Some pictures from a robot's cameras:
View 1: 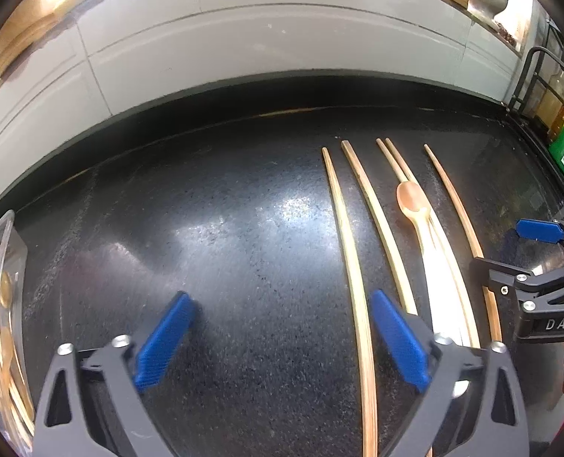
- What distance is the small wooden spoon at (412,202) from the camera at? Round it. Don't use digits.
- Fourteen centimetres
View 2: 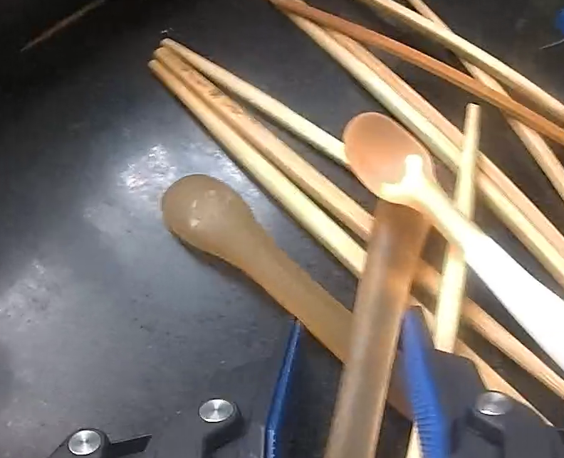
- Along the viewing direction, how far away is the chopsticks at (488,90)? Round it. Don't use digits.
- Seventeen centimetres
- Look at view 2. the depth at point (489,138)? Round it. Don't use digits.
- Seventeen centimetres
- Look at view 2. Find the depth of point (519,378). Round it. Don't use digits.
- Twelve centimetres
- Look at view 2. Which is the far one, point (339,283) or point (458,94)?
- Point (458,94)
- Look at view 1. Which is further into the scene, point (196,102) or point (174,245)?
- Point (196,102)
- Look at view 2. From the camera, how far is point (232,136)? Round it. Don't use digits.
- Sixteen centimetres
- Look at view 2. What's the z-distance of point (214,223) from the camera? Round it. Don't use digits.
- Fourteen centimetres
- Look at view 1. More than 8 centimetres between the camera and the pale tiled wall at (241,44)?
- Yes
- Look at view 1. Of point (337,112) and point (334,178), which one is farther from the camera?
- Point (337,112)
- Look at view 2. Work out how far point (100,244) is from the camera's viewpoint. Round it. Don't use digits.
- Fourteen centimetres
